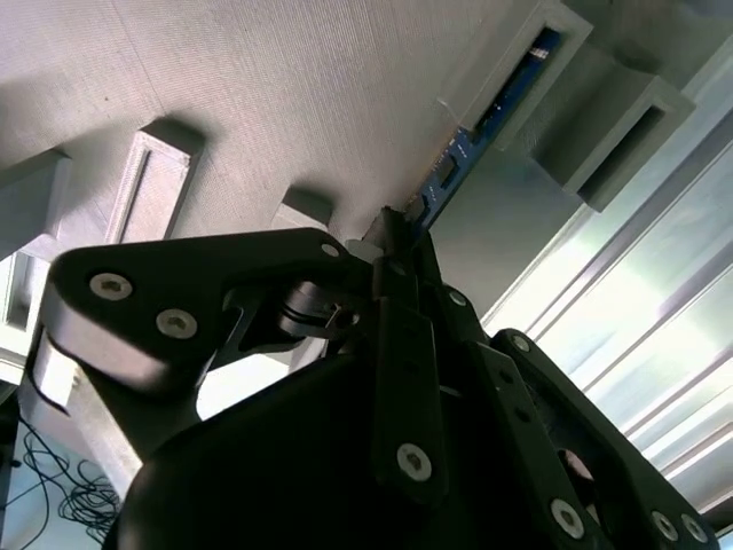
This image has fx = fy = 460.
Find which of the ribbed aluminium table located at [641, 311] and the slotted block located at [491, 68] lies farther from the camera.
(A) the ribbed aluminium table
(B) the slotted block
A

Can you tell me which is farther away, the point at [720, 307] or the point at [678, 49]?
(A) the point at [720, 307]
(B) the point at [678, 49]
A

I'm checking: the grey fixture plate located at [288, 93] further than 30 centimetres from the camera?
(A) No
(B) Yes
A

